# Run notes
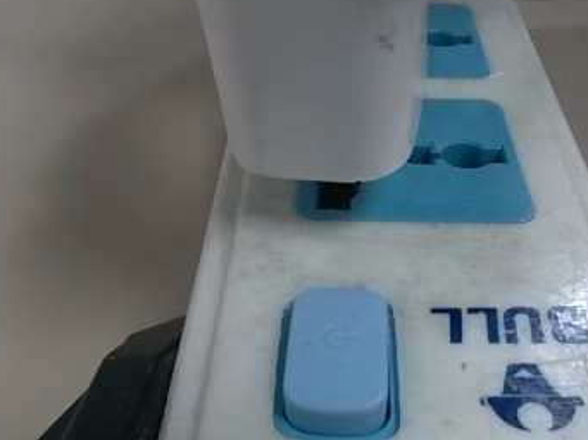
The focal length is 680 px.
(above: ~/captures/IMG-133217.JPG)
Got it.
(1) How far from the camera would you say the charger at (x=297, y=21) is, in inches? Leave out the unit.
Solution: 2.7
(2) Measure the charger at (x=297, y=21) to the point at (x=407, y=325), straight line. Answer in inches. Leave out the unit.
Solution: 1.4
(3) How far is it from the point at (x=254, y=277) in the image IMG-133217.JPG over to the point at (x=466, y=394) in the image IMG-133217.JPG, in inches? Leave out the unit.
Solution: 1.2
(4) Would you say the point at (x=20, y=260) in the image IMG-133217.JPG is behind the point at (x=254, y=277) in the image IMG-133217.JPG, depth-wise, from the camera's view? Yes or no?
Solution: yes
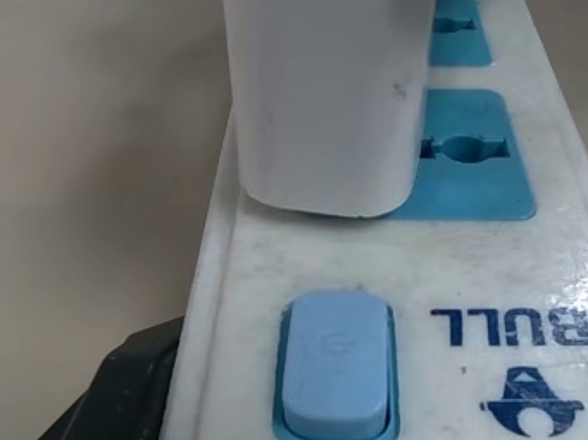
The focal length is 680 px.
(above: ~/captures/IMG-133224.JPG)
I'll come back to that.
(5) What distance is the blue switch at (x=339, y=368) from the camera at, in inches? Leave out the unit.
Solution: 2.8
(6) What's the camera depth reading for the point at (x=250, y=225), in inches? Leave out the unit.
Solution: 3.6
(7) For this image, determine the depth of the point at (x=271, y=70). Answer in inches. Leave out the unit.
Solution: 3.0
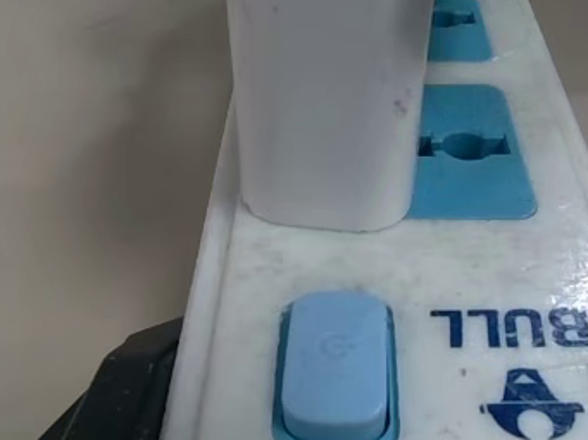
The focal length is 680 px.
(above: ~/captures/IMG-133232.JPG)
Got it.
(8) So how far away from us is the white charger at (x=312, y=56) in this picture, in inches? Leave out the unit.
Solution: 2.9
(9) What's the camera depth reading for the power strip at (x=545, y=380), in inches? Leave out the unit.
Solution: 2.8
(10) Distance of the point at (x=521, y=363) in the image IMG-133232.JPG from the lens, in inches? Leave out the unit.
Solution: 2.8
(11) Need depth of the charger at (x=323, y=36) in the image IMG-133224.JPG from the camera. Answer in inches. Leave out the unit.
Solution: 2.8
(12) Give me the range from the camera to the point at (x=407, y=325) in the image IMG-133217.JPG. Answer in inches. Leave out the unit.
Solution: 3.1
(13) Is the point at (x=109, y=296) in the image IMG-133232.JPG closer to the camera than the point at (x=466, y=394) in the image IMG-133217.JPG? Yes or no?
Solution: no
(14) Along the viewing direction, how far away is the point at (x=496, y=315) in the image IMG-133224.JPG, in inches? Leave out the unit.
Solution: 3.1
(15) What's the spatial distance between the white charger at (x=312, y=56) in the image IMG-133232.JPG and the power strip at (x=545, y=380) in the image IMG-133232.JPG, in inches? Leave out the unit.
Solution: 1.7
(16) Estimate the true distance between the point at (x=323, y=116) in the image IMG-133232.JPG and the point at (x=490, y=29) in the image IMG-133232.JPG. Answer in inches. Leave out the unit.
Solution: 2.5
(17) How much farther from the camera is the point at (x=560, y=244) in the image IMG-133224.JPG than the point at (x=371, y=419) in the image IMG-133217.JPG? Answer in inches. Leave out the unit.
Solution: 0.8
